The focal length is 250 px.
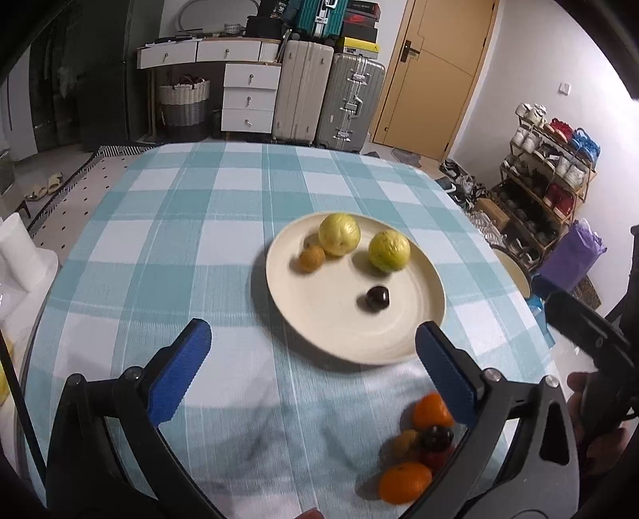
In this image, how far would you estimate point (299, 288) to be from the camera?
9.77 inches

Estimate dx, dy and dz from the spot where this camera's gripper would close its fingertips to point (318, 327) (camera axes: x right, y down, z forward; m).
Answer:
(0.006, 0.037, 0.089)

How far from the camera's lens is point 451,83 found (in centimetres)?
164.5

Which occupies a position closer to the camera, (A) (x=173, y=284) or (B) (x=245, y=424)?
(B) (x=245, y=424)

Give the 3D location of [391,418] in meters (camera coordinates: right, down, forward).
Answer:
(0.068, 0.146, 0.169)

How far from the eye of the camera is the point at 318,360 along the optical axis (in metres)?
0.201

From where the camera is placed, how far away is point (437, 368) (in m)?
0.082

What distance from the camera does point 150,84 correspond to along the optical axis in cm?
115.4

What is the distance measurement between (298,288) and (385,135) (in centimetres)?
225.7

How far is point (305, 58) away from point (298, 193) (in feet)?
4.317

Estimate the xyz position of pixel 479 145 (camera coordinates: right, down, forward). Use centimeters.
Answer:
(160.9, -101.4, 182.3)

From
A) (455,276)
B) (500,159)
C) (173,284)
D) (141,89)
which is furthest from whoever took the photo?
(500,159)

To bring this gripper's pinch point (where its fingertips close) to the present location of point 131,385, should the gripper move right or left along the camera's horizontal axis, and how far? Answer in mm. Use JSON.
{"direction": "left", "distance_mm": 59}

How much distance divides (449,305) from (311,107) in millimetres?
1516

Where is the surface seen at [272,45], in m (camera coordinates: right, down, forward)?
(-0.252, -1.261, 1.101)

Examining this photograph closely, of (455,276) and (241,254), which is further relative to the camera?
(455,276)

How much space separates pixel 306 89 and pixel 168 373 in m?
1.628

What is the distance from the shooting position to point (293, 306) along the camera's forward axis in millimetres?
229

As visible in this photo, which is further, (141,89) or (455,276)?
(141,89)

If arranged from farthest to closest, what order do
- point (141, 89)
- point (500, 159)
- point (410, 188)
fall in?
point (500, 159)
point (141, 89)
point (410, 188)

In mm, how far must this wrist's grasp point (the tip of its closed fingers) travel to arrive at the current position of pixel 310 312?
104

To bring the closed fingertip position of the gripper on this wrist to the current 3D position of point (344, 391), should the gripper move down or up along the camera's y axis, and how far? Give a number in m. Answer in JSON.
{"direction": "down", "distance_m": 0.086}

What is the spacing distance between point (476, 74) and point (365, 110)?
58.57 inches

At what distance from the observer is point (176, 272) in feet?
0.764

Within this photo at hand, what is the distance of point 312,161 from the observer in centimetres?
47.4

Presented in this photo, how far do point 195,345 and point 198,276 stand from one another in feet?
0.528

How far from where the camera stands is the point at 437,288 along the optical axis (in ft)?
0.854
